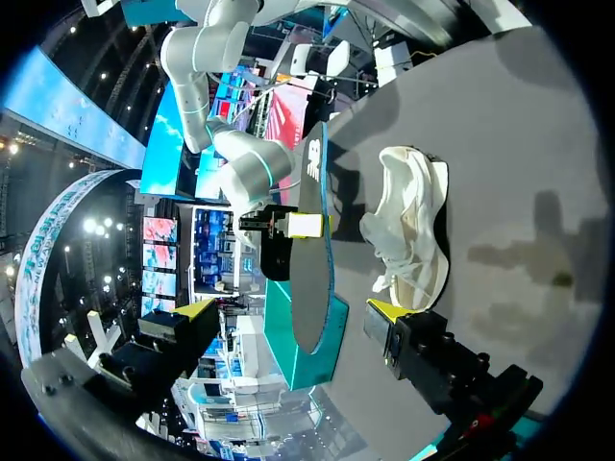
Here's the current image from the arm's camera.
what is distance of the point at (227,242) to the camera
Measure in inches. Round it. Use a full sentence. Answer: Along the camera's viewing axis, the point at (227,242) is 240 in out.
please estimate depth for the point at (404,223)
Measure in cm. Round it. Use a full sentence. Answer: The point at (404,223) lies at roughly 25 cm from the camera.
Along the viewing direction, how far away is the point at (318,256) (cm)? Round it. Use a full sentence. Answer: The distance from the camera to the point at (318,256) is 20 cm.
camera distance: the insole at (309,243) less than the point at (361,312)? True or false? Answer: True
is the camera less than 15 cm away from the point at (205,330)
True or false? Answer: True
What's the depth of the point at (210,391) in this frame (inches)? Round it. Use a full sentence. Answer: From the lens, the point at (210,391) is about 143 in away.
